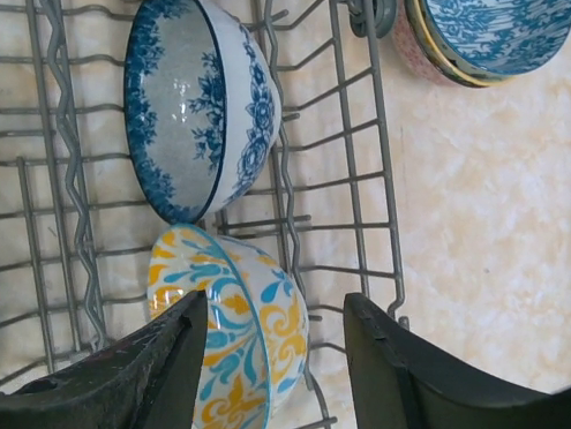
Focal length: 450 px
The camera is separated from the yellow-and-blue bowl @ (235, 353) by 28.2 cm.
From the yellow-and-blue bowl @ (235, 353) to the blue-and-white bowl @ (201, 98) it is 16.1 cm.
Pixel (346, 376) and pixel (437, 205) sit about 16.1 cm from each other.
The z-distance from the camera to the blue-and-white bowl @ (201, 98) is 28.5 cm.
The estimated depth of pixel (442, 332) from the camera is 37.9 cm.
